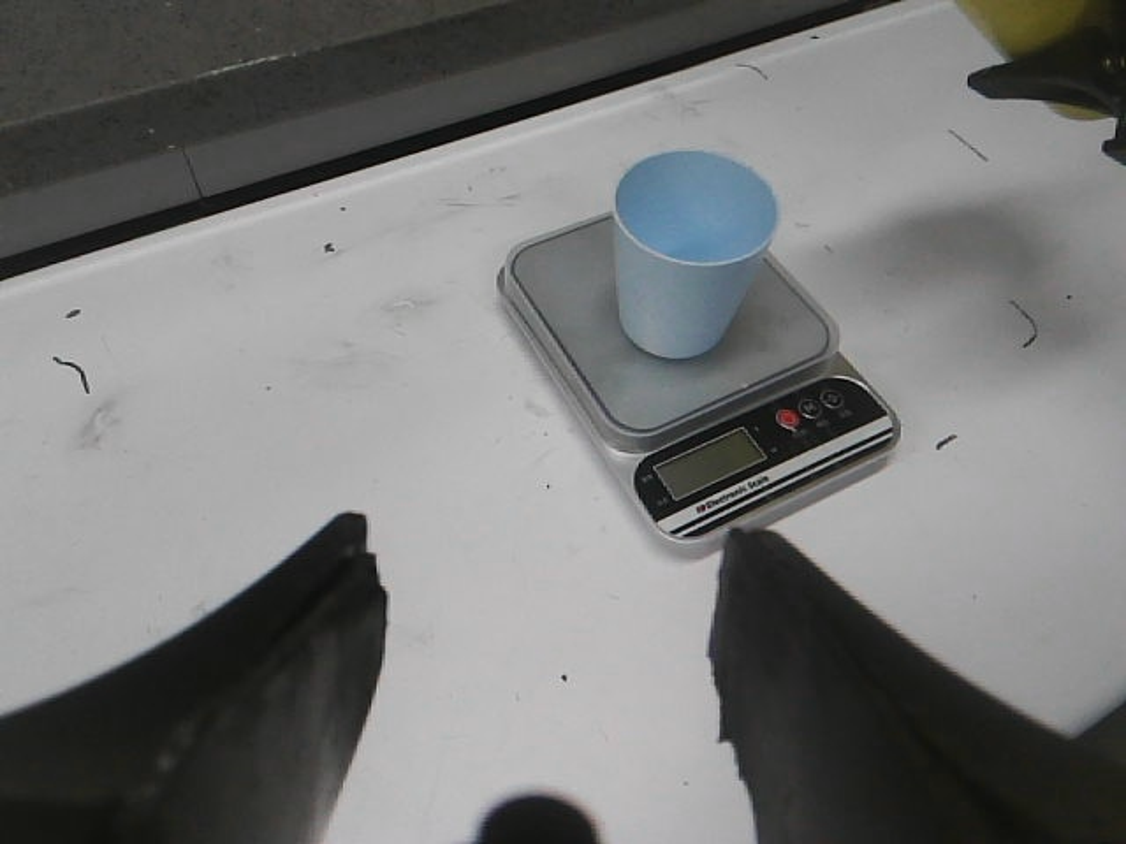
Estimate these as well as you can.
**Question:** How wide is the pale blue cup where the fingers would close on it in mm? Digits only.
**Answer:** 67

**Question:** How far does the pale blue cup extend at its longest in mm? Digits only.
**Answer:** 98

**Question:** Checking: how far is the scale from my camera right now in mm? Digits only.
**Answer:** 434

